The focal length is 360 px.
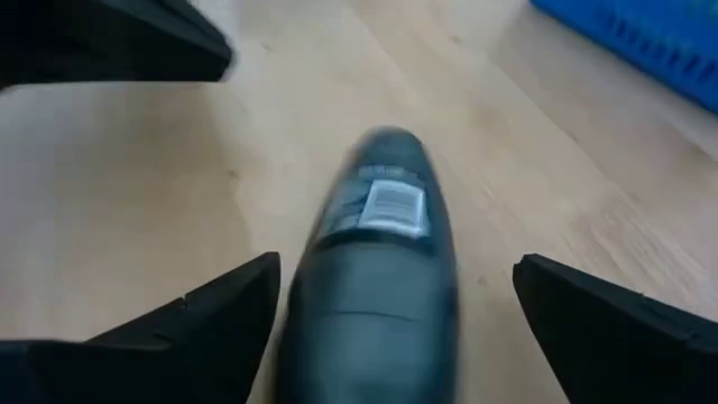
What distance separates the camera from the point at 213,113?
15.8 cm

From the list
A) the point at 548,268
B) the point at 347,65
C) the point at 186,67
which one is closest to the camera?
the point at 548,268

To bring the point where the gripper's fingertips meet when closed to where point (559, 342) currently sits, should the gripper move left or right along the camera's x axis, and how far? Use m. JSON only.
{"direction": "right", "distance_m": 0.037}

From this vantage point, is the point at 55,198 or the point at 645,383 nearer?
the point at 645,383

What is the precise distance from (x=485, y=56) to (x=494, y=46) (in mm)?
11

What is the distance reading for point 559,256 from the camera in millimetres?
122

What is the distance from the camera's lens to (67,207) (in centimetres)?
13.2

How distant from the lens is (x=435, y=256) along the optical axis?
98mm

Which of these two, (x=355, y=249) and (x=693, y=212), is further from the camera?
(x=693, y=212)

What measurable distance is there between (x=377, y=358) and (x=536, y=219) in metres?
0.084

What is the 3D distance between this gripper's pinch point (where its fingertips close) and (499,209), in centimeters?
4.9

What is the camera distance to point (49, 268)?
0.119 metres

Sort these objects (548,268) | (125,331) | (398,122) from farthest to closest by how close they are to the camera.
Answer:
(398,122)
(548,268)
(125,331)

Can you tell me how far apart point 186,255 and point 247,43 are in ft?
0.388

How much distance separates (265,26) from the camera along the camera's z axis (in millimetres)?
194

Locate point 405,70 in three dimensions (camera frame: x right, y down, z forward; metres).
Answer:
(0.022, -0.065, 0.174)

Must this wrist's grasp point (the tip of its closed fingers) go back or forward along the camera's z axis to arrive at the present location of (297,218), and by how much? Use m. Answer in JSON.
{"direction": "forward", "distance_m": 0.021}

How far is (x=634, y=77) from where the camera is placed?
0.565 ft

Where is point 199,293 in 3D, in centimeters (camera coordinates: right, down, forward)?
(-3.4, 1.9, 7.7)

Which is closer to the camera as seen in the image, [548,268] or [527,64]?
[548,268]

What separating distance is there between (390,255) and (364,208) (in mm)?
17

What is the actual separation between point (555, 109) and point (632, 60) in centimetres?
5.5

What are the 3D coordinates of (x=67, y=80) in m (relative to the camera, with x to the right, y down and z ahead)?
(-0.096, -0.041, 0.119)

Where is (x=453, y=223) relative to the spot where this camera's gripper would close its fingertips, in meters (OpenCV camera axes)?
(0.023, -0.012, 0.020)

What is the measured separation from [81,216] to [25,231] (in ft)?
0.059

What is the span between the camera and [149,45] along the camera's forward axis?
114 millimetres

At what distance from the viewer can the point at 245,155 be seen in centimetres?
14.6
